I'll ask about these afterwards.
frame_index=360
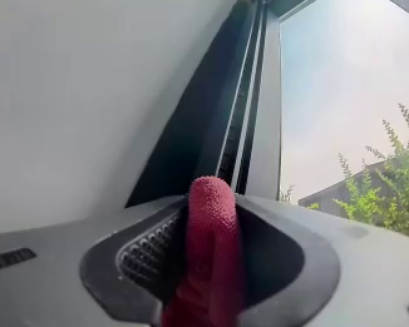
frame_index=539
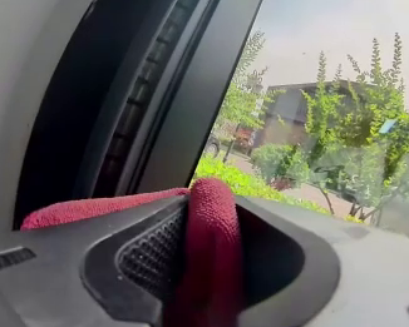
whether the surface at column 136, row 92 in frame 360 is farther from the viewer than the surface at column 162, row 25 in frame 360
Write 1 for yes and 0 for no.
0

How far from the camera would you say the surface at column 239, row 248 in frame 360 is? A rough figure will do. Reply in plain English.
It's roughly 9 centimeters from the lens.

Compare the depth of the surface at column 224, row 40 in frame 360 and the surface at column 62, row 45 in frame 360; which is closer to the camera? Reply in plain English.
I'd say the surface at column 62, row 45 in frame 360.

